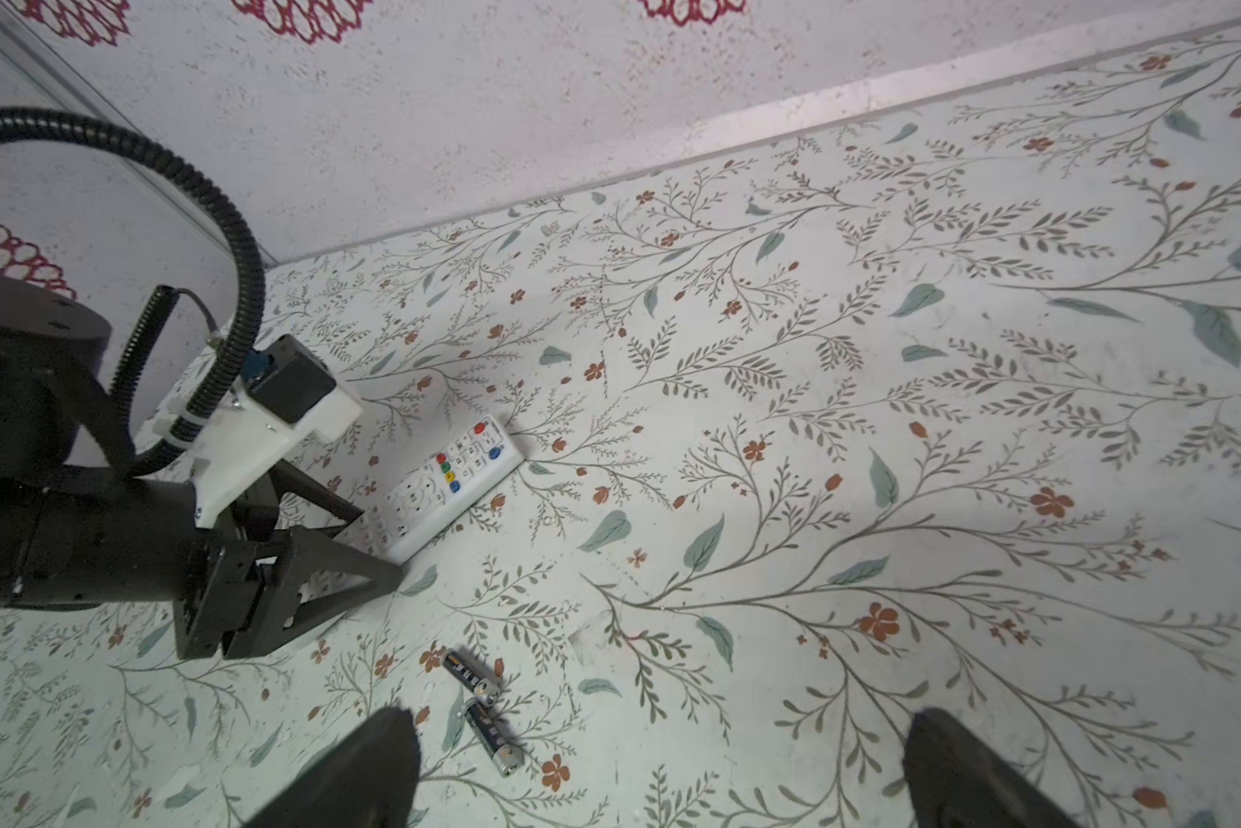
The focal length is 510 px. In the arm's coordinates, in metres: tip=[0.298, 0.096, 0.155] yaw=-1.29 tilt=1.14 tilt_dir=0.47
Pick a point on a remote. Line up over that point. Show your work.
Remote: pixel (478, 459)
Where the gripper would land: (795, 798)
Offset right in the image ≈ -0.184 m
Offset up in the image ≈ 0.189 m
Image right, in the arm's axes = (cos(yaw), sin(yaw)) = (cos(-1.29), sin(-1.29)) = (0.277, -0.961)
Image up, in the arm's axes = (-sin(yaw), cos(yaw)) = (0.961, 0.277)
Move = offset right × image right + offset up × image up = -0.184 × (0.277, -0.961) + 0.189 × (0.961, 0.277) = (0.131, 0.229) m
Goal = tip + move = (0.298, 0.096) + (0.131, 0.229) = (0.429, 0.325) m
Distance to move = √(0.131² + 0.229²) = 0.264 m
Lined up before the move (within 0.02 m)? 0.264 ≥ 0.02, so no
